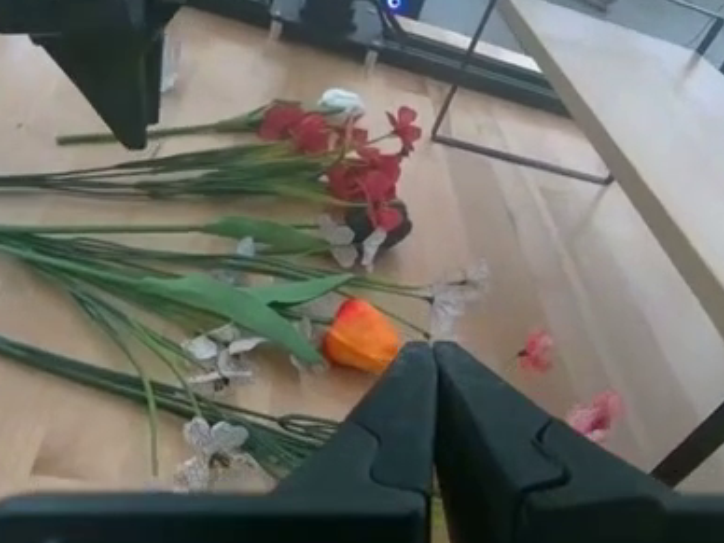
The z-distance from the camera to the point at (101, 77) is 12.0 inches.
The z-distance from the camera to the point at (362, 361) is 12.6 inches.
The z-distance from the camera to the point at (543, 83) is 29.3 inches.
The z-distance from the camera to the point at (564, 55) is 15.8 inches.
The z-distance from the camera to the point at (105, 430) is 10.5 inches.
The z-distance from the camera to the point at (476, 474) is 2.8 inches.
